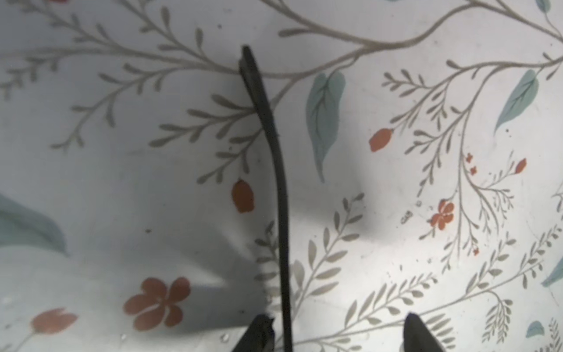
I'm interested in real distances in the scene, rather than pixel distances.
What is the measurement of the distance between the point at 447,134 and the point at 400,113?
2.6 centimetres

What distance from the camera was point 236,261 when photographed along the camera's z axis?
0.10m

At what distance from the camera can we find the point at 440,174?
4.42 inches

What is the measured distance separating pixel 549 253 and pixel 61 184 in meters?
0.22

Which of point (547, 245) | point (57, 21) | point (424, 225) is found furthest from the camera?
point (547, 245)

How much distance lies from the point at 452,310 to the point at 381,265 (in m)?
0.06

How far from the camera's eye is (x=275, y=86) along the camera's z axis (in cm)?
8.7

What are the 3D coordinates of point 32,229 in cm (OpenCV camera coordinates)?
(-5.7, 1.1, 8.2)

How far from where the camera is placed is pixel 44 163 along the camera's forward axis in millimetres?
79

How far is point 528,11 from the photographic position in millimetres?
103

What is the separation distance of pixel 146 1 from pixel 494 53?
0.12 meters

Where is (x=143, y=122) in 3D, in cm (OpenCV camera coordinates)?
(-3.4, -1.3, 8.1)

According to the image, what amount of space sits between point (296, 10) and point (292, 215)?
59mm

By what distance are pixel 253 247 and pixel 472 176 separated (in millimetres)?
97

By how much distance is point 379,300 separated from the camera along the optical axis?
4.71 inches

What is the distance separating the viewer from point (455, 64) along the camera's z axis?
101 millimetres

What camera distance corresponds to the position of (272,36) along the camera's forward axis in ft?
0.27

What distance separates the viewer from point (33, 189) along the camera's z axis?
0.08 meters

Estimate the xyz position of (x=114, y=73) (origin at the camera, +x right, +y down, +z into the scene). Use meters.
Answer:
(-0.038, -0.023, 0.077)

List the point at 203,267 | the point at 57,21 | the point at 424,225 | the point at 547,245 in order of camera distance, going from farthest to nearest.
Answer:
the point at 547,245, the point at 424,225, the point at 203,267, the point at 57,21

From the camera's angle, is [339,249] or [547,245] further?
[547,245]

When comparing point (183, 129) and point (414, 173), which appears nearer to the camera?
point (183, 129)

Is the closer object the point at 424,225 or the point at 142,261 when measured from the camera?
the point at 142,261
